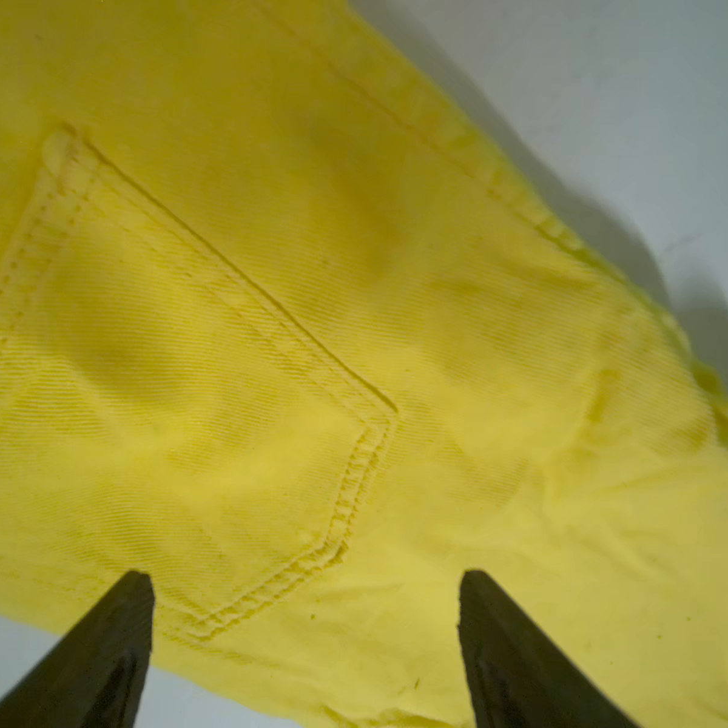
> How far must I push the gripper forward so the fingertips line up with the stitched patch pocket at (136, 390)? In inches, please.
1.6 inches
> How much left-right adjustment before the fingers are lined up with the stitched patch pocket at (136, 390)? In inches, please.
1.9 inches left
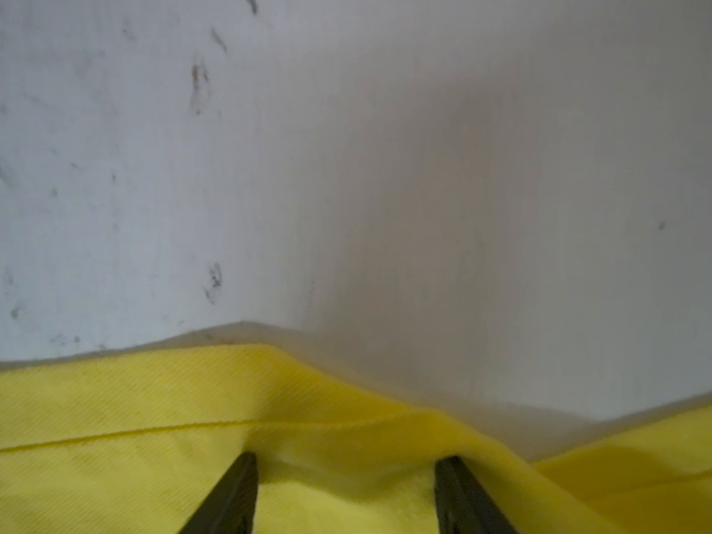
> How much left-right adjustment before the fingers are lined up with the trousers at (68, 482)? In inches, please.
3.2 inches left
